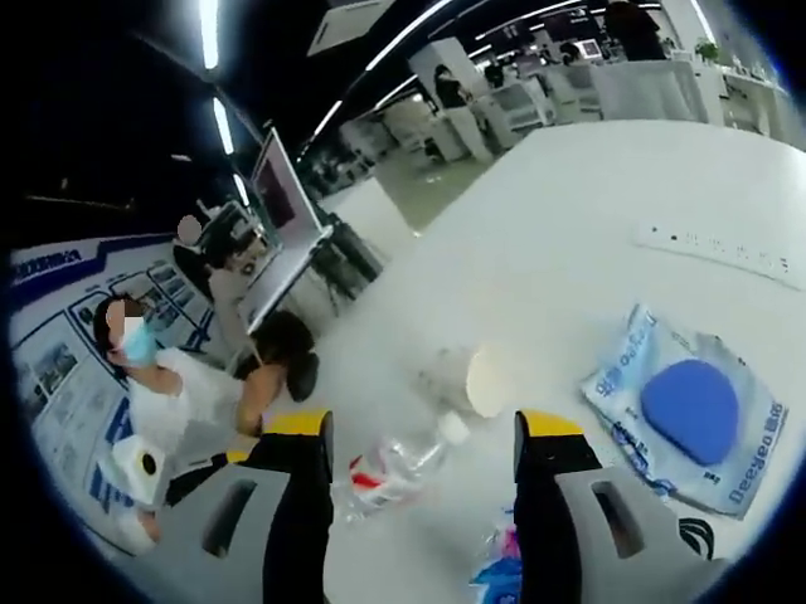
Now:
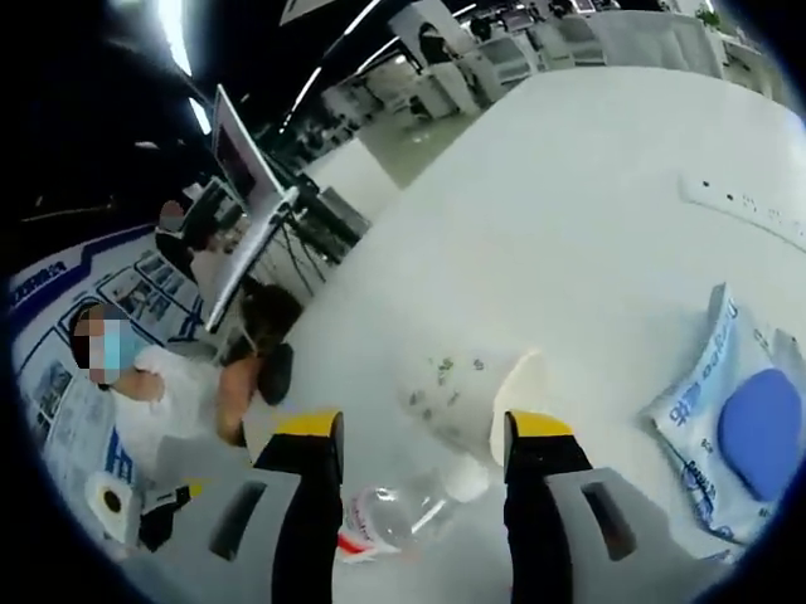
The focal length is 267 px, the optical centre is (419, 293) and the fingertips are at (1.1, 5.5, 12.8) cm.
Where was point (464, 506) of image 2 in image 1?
[455, 448]
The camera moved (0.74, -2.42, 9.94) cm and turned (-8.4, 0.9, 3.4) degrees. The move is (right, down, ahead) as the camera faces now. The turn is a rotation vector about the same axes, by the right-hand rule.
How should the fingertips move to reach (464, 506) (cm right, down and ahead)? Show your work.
Same point in image 1: (455, 448)
Lens distortion: too large to triangulate
Depth by eye ≈ 13.9 cm
Right of the camera ≈ 3.1 cm
Down from the camera ≈ 14.8 cm
From the fingertips = (right, down, depth) - fingertips = (3.1, 14.8, 13.9) - (1.1, 5.5, 12.8) = (2.0, 9.3, 1.1) cm
Is that point where the fingertips would close? no
